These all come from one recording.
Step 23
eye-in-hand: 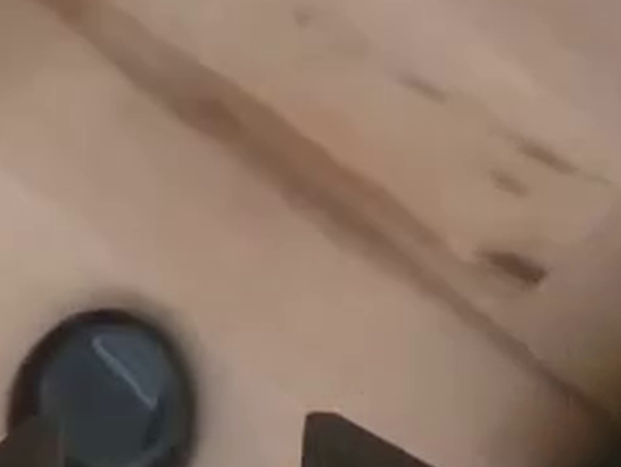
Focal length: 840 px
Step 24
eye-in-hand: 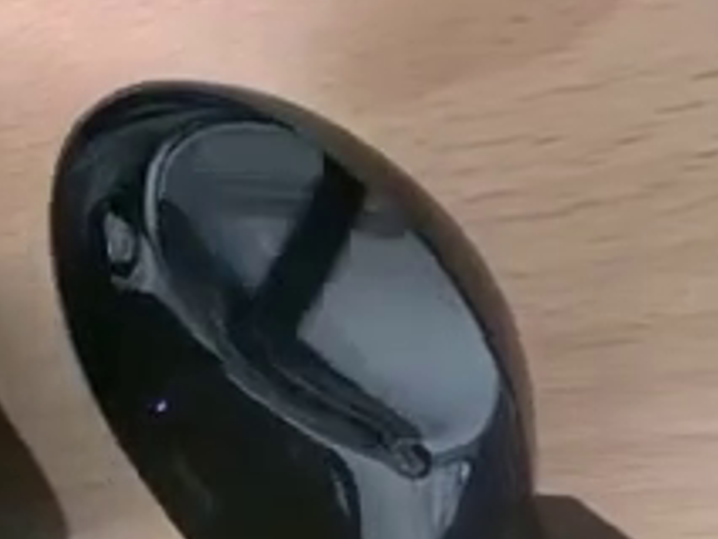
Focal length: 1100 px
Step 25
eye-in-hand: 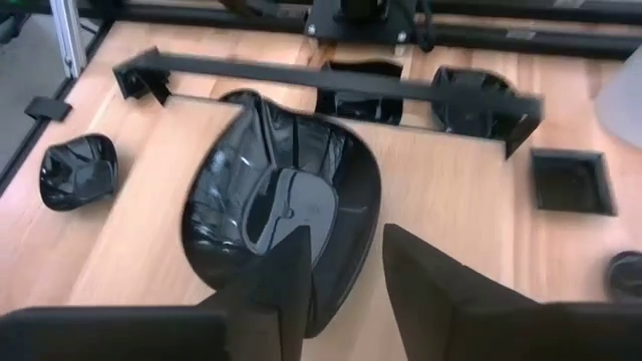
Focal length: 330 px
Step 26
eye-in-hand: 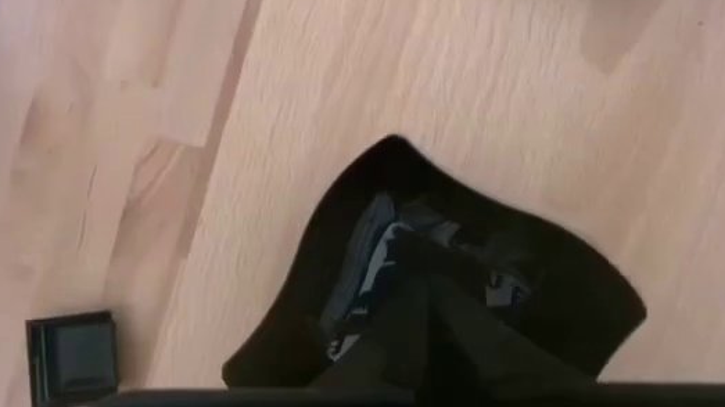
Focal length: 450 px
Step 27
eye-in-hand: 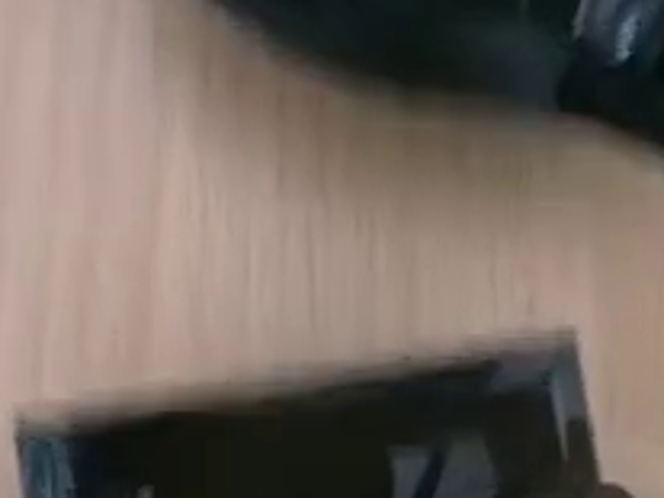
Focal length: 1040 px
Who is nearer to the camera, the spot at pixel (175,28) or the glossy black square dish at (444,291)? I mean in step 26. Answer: The glossy black square dish at (444,291)
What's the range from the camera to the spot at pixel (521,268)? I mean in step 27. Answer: 13.6cm
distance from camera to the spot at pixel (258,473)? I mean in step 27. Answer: 11.9cm
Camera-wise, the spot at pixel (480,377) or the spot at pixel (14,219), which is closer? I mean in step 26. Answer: The spot at pixel (480,377)
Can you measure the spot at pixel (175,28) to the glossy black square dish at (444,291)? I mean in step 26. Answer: 31.9cm
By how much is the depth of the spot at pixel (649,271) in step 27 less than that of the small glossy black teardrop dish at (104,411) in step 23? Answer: 7.2cm
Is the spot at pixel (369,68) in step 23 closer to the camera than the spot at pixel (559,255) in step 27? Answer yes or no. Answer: No
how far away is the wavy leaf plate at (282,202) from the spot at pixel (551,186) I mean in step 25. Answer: 26.8cm
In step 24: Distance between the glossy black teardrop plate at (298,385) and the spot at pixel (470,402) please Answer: 2.0cm
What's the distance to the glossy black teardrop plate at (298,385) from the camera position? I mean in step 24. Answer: 12.2cm
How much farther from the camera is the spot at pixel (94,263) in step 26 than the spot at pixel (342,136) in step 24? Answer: 20.1cm
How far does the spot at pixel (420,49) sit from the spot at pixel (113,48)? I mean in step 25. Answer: 40.9cm
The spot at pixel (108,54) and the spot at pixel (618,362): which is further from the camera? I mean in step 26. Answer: The spot at pixel (108,54)
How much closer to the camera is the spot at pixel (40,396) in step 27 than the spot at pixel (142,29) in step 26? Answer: 20.9cm
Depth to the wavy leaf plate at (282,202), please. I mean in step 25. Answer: 14.7cm
